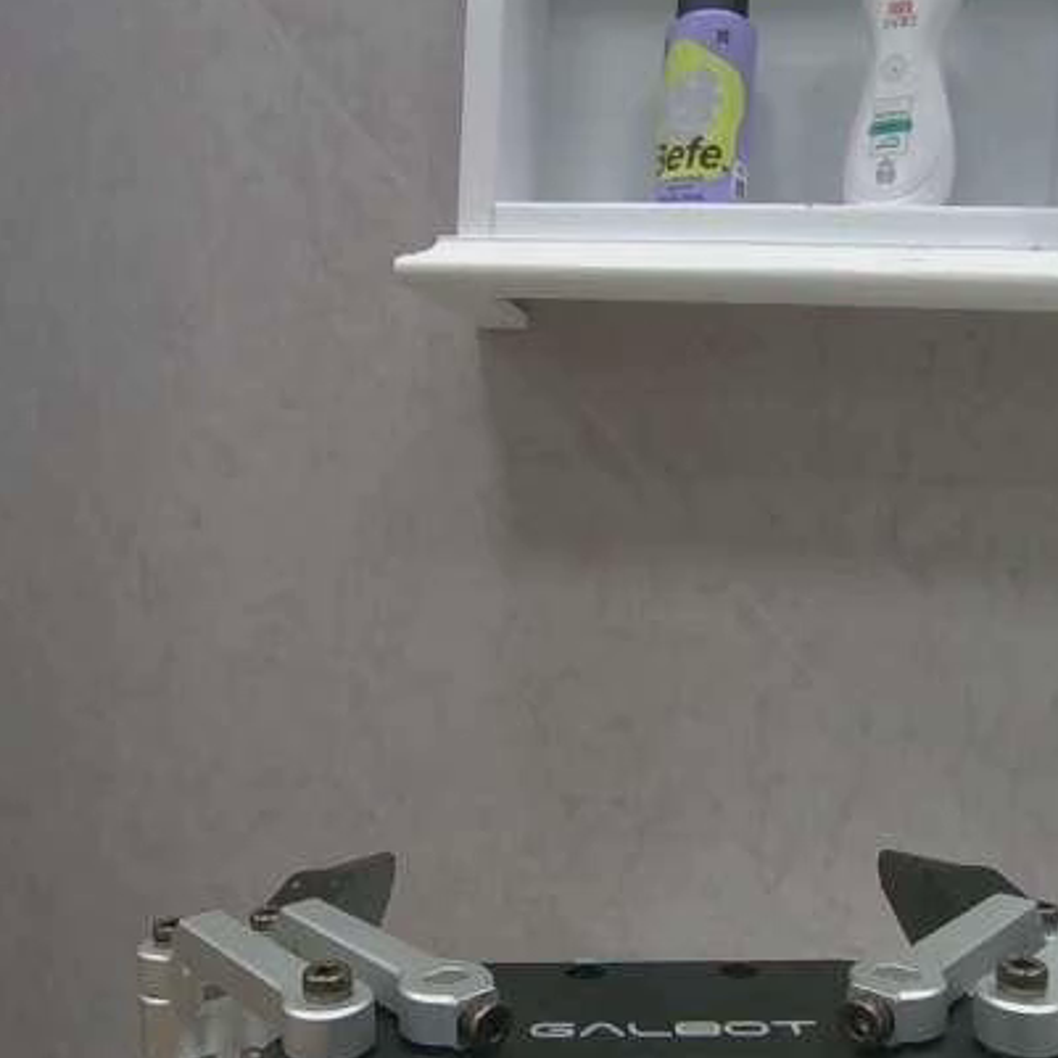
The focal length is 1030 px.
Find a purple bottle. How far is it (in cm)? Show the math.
Location: (705, 59)
Edges: (667, 91), (751, 98)
Span in the image = √((751 − 667)² + (98 − 91)²) = 84 px
Actual span ≈ 3.8 cm
Distance = focal length × actual span / span in the image = 1030 × 3.8 / 84 = 46.6 cm
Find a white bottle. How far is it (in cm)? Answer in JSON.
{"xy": [901, 159], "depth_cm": 44.2}
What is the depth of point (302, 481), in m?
0.592
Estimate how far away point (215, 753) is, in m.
0.623
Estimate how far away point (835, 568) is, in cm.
54.6
